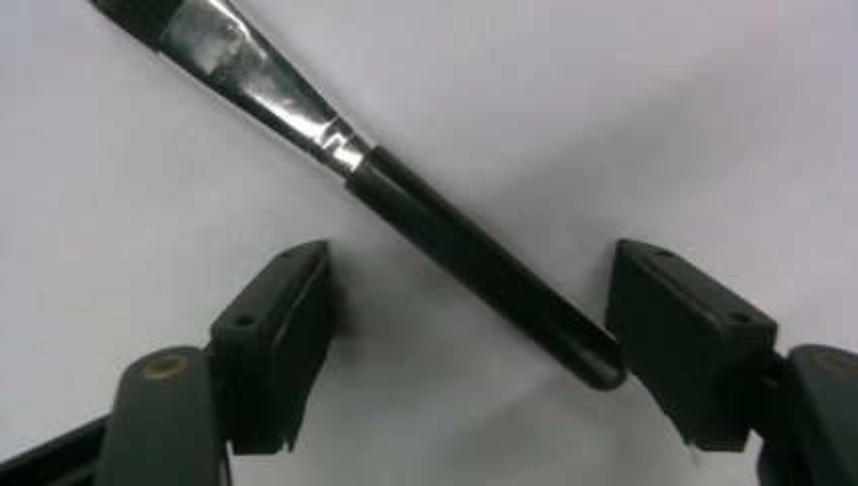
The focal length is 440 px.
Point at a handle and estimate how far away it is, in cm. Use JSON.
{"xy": [383, 183], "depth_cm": 8.0}
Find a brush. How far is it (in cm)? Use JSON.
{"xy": [197, 31], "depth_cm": 7.9}
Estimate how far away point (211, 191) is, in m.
0.100
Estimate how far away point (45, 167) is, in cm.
9.9
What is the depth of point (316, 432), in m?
0.110
